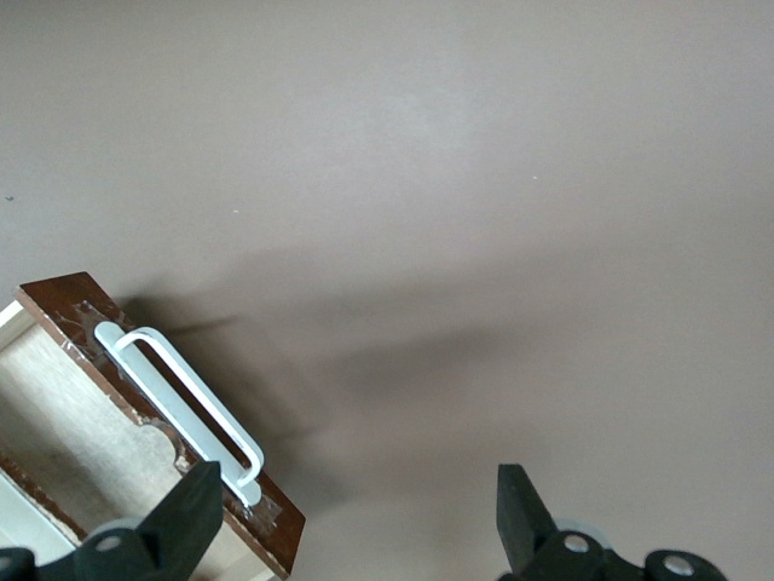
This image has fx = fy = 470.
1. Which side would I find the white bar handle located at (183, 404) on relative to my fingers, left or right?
left
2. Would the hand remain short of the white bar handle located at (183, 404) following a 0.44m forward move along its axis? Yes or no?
no
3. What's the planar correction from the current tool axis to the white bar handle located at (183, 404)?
left: 0.170m / down: 0.083m
